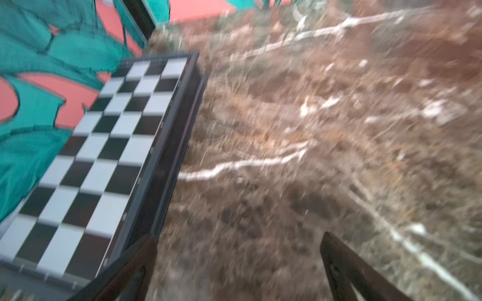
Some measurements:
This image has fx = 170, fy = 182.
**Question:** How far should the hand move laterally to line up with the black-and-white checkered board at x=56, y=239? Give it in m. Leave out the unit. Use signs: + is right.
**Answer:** -0.145

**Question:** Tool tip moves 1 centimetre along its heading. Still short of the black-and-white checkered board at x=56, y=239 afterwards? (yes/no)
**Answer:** yes

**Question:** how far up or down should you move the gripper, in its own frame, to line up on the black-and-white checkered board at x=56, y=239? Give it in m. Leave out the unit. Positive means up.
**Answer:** -0.036

